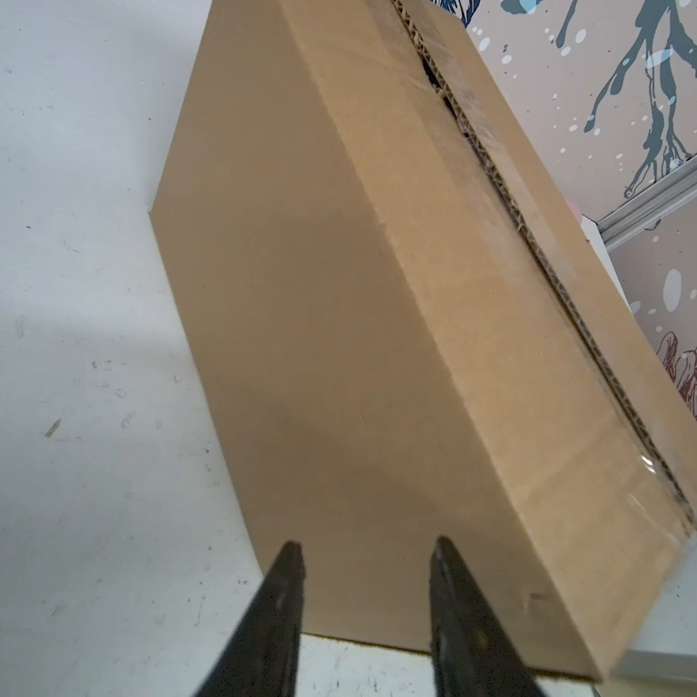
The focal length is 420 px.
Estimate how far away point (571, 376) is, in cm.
13.0
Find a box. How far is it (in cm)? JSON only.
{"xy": [439, 388], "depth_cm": 10.8}
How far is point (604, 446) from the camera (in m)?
0.123
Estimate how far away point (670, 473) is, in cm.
13.5
